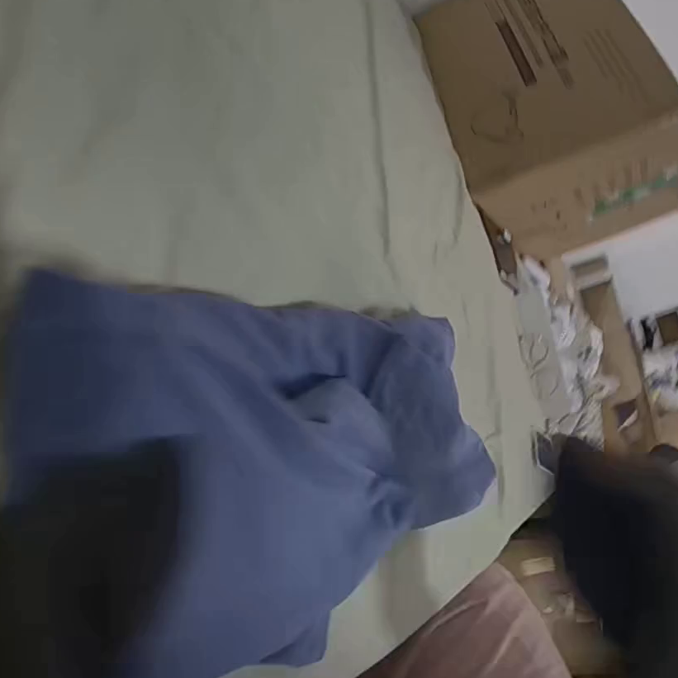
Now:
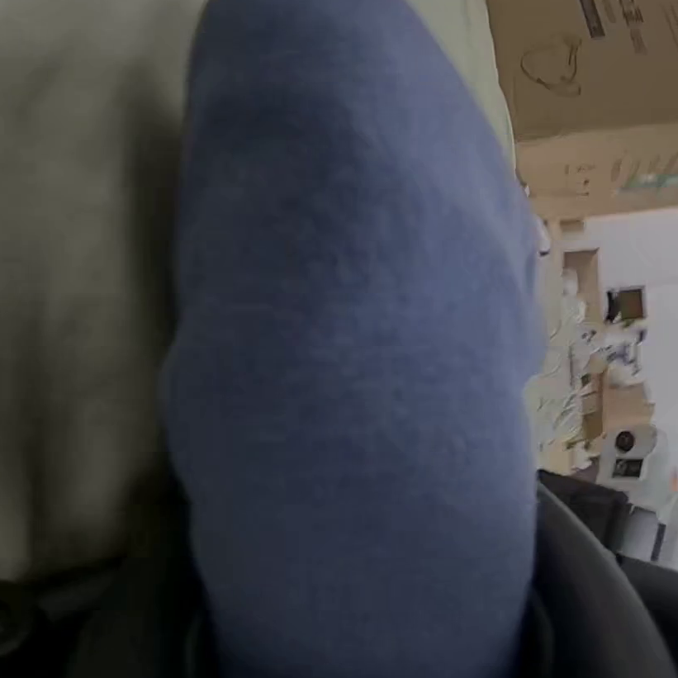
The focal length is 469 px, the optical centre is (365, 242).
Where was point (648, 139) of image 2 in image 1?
[593, 161]
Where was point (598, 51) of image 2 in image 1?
[533, 97]
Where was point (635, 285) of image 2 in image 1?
[670, 307]
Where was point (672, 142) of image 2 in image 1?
[617, 157]
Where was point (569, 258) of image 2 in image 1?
[584, 295]
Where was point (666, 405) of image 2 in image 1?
out of view
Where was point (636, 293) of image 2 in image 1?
[672, 315]
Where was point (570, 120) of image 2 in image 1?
[518, 163]
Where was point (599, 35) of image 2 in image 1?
[531, 82]
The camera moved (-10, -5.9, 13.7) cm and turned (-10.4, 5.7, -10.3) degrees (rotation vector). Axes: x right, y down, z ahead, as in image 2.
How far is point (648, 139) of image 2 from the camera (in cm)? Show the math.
In image 1: (593, 161)
Lens distortion: too large to triangulate
Depth: about 72.6 cm
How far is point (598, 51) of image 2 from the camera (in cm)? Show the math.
In image 1: (533, 97)
Lens distortion: too large to triangulate
Depth: about 75.0 cm
